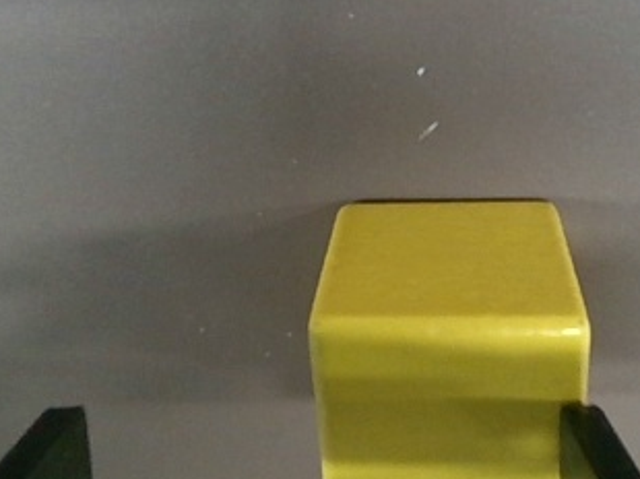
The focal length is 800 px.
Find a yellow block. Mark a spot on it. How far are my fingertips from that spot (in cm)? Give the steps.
Where the fingertips would meet: at (326, 424), depth ≈ 16.4 cm
Yellow block: at (449, 325), depth ≈ 14.8 cm
Forward = object depth - fingertip depth = 14.8 - 16.4 = -1.6 cm
Right of the fingertips ≈ 2.4 cm
Down from the fingertips ≈ -2.4 cm
Total distance = √(forward² + right² + down²) = √((-1.6)² + 2.4² + (-2.4)²) = 3.8 cm
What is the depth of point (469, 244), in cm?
17.1
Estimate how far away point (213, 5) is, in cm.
17.8
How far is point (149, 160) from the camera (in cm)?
19.3
